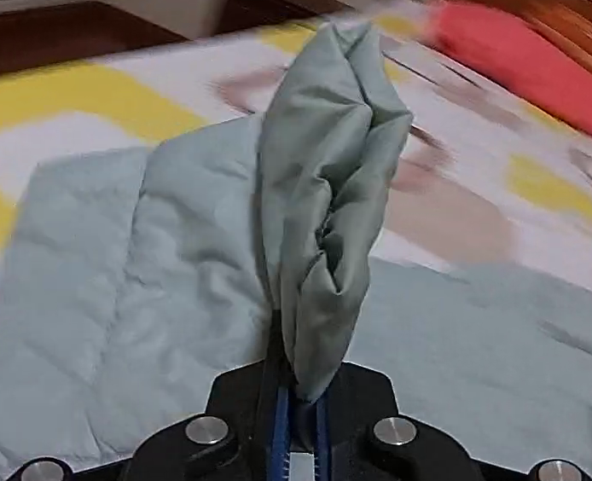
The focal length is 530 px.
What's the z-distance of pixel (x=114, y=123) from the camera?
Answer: 16.4in.
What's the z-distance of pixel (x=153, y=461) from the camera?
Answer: 2.9in.
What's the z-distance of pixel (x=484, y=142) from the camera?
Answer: 29.5in.
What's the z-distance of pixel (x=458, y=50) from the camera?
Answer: 47.2in.
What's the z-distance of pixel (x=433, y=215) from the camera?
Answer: 19.6in.
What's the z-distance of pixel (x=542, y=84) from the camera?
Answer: 45.4in.
